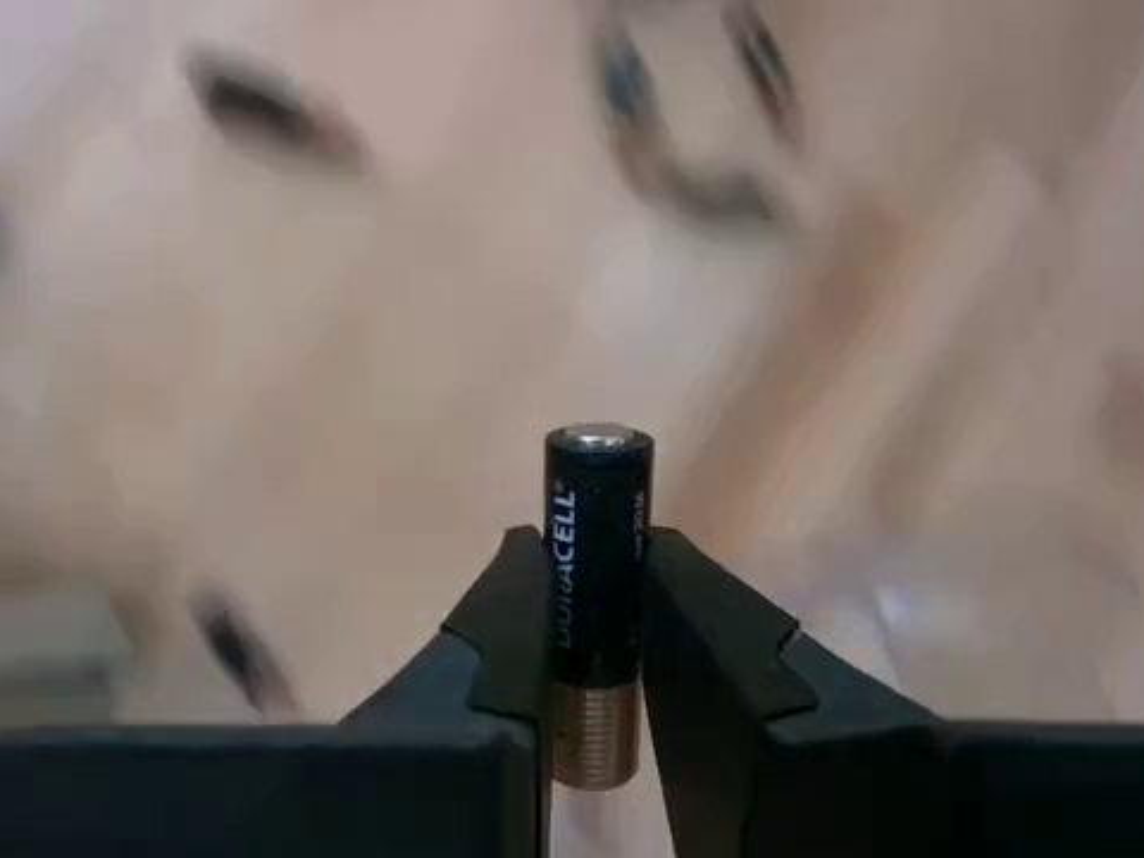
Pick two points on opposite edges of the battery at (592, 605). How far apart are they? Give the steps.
Physical size ~ 4.6 cm
Endpoints: (583, 787), (601, 425)
Size in pixels = sqrt((601 - 583)**2 + (787 - 425)**2) = 362 px
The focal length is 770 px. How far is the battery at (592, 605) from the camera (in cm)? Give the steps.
Distance from the camera = focal length * physical size / size in pixels = 770 * 4.6 / 362 = 9.8 cm
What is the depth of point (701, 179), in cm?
27.8
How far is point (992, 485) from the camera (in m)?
0.296
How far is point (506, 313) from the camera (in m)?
0.265
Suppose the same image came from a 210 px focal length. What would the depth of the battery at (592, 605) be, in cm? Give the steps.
Distance from the camera = focal length * physical size / size in pixels = 210 * 4.6 / 362 = 2.7 cm
